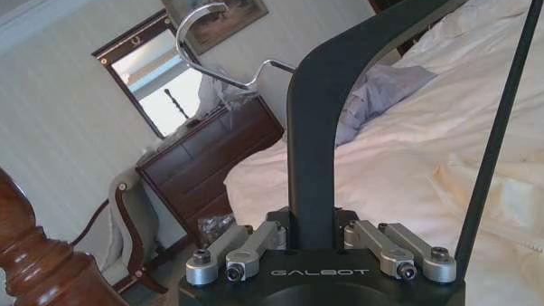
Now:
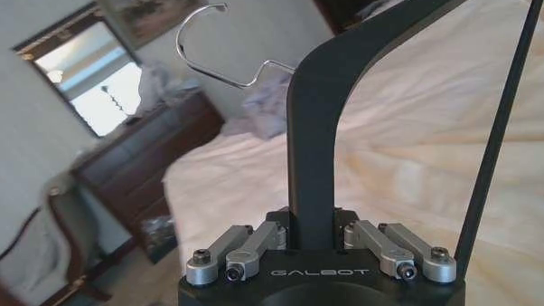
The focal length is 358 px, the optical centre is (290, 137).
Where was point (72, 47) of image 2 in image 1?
[142, 52]
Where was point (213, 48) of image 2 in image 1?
[271, 54]
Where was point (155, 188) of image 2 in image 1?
[211, 189]
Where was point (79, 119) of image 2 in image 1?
[146, 119]
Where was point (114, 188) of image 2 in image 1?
[174, 187]
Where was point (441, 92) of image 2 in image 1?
[536, 105]
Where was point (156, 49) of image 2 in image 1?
[218, 54]
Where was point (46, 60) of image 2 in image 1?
[120, 64]
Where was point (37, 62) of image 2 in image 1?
[112, 66]
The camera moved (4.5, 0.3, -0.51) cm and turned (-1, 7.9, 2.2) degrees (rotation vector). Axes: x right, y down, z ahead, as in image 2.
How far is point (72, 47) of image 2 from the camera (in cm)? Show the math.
Same point in image 1: (142, 52)
Lens distortion: small
With the camera's turn undone = (142, 52) rotated by (1, -7.9, -2.2) degrees = (76, 46)
Parallax in x = 76 - 72 = 4 px, too small to triangulate
Estimated depth ≈ 293.3 cm
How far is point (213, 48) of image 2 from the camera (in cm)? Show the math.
Same point in image 1: (271, 54)
Lens distortion: small
With the camera's turn undone = (271, 54) rotated by (1, -7.9, -2.2) degrees = (217, 48)
Parallax in x = 217 - 213 = 4 px, too small to triangulate
Estimated depth ≈ 339.8 cm
